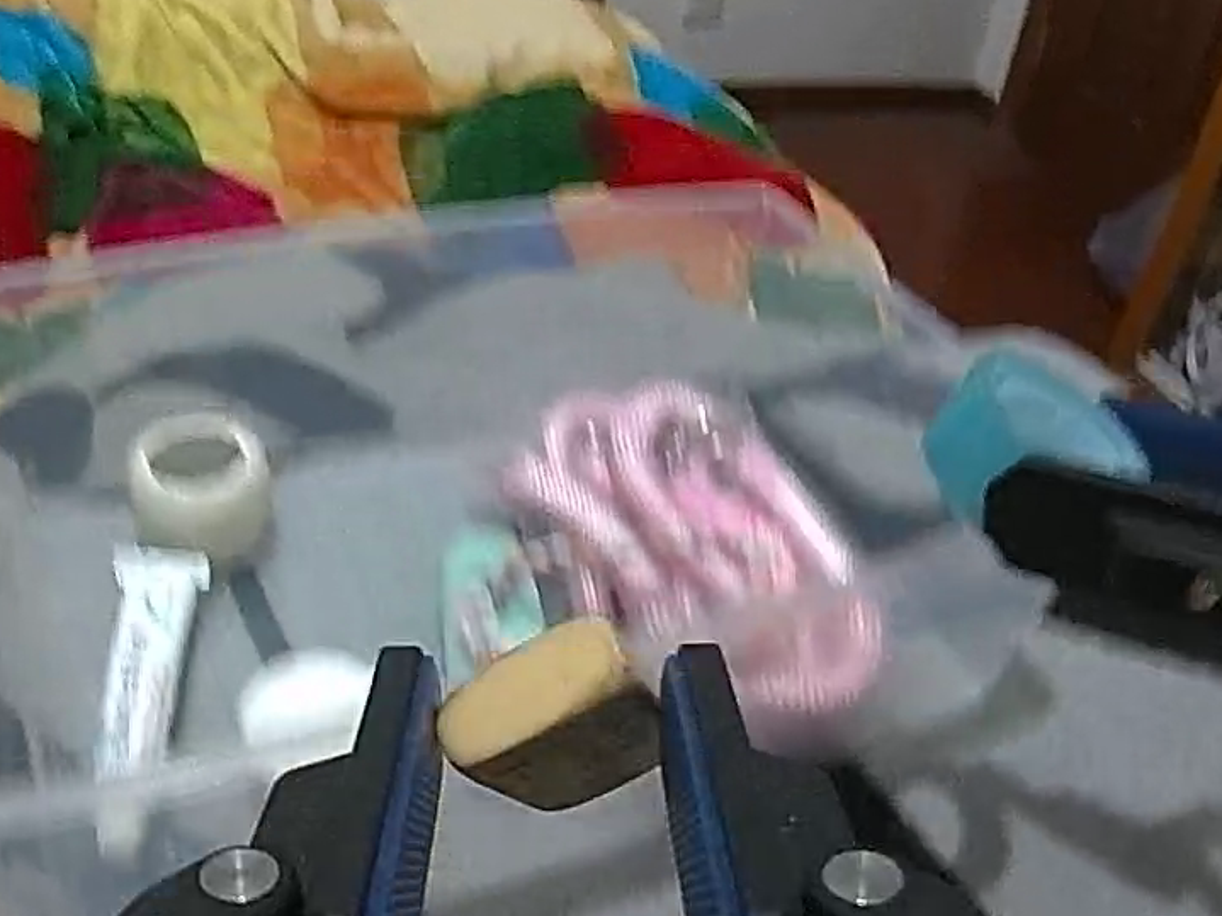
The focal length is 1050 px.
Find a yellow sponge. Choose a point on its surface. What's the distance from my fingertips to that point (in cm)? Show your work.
Where the fingertips would meet: pixel (555, 690), depth ≈ 13.1 cm
Yellow sponge: pixel (548, 706), depth ≈ 11.7 cm
Forward = object depth − fingertip depth = 11.7 − 13.1 = -1.4 cm
Right of the fingertips ≈ -0.1 cm
Down from the fingertips ≈ -0.2 cm
Straight-line distance = √(forward² + right² + down²) = √((-1.4)² + (-0.1)² + (-0.2)²) = 1.4 cm
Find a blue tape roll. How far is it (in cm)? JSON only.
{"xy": [1023, 434], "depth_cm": 15.5}
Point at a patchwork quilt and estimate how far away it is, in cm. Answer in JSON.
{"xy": [148, 119], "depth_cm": 70.4}
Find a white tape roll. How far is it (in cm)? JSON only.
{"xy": [199, 480], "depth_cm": 26.8}
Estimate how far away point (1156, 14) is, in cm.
181.5
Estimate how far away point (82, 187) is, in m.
0.641
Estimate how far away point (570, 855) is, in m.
0.207
